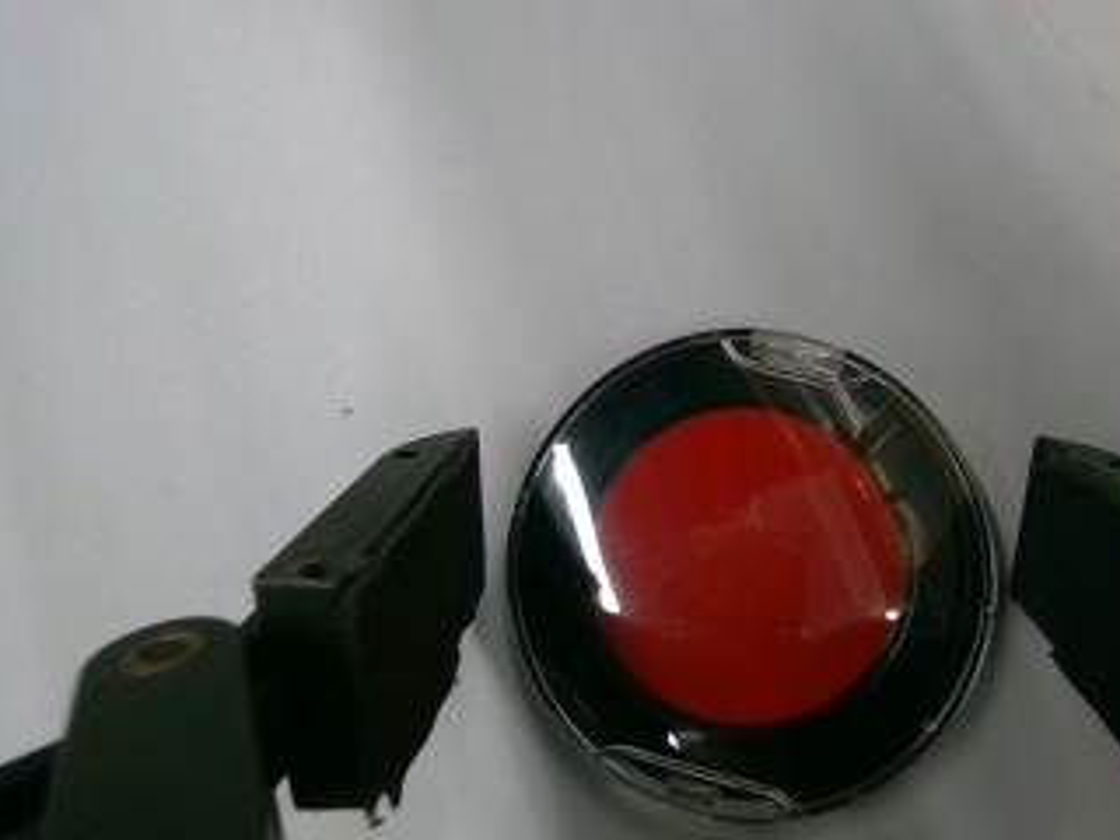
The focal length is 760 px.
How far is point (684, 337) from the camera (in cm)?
10.5
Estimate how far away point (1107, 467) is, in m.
0.079
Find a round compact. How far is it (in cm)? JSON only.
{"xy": [750, 575], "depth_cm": 9.8}
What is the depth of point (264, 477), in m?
0.112
